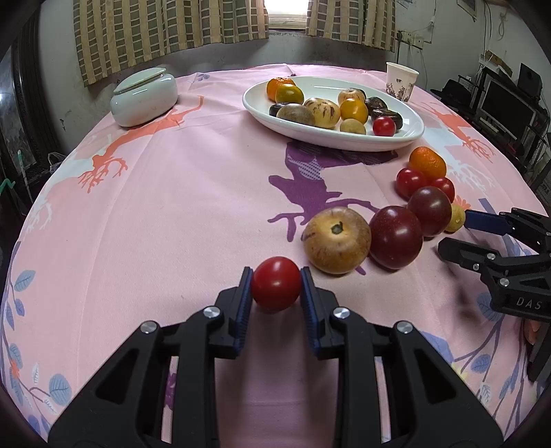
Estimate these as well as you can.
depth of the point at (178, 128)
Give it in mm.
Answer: 254 millimetres
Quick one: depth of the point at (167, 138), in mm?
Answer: 240 millimetres
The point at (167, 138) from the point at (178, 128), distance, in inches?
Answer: 1.0 inches
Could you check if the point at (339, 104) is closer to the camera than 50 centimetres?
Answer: Yes
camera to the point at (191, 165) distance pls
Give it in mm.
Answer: 198 millimetres
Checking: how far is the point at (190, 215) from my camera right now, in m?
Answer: 0.157 metres
